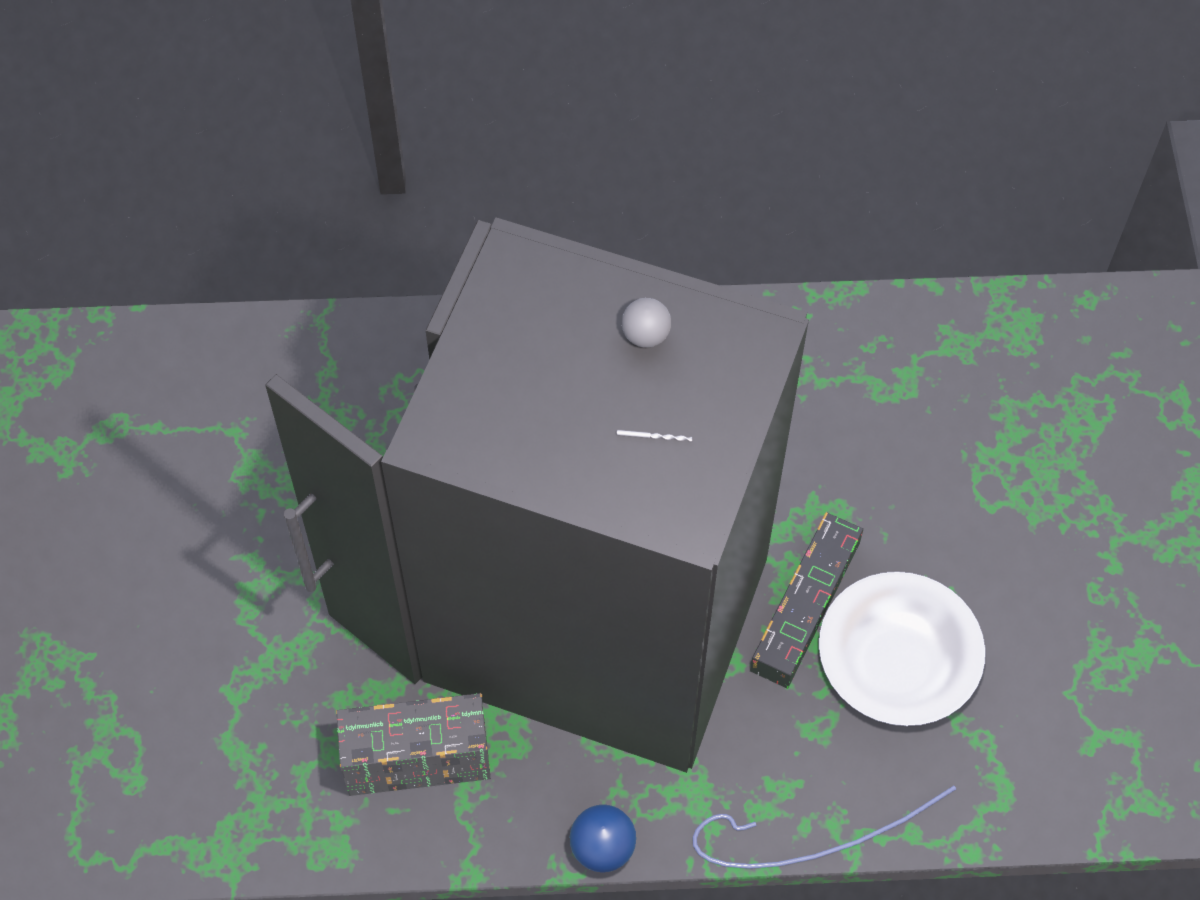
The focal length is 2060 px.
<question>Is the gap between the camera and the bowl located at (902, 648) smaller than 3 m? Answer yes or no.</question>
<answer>yes</answer>
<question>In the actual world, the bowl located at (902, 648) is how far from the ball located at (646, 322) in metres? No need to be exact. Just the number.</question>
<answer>0.6</answer>
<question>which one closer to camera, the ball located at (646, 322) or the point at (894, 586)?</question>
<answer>ball located at (646, 322)</answer>
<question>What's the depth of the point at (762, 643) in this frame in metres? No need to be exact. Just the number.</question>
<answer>2.2</answer>
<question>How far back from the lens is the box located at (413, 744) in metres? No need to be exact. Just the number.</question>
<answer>2.0</answer>
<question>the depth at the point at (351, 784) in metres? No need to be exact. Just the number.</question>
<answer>2.1</answer>
